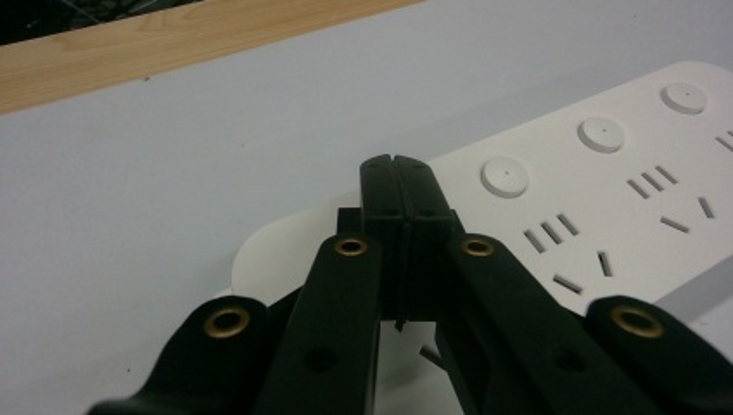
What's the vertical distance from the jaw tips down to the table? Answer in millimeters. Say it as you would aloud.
thirty-three millimetres
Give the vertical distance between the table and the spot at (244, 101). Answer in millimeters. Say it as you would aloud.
zero millimetres
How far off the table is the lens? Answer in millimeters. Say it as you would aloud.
one hundred twenty-seven millimetres
